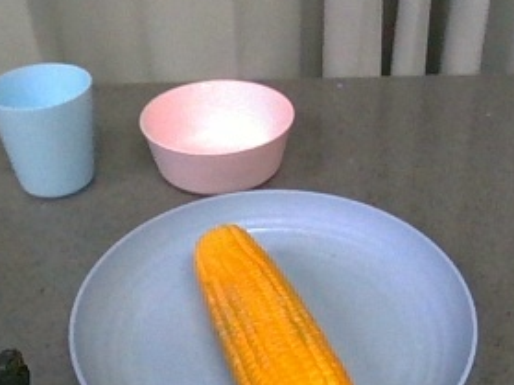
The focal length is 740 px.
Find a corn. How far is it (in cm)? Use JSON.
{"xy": [292, 378], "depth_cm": 34.8}
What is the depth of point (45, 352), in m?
0.423
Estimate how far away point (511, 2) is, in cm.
71.5
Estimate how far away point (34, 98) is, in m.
0.567
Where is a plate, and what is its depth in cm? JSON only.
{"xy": [389, 299], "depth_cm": 44.7}
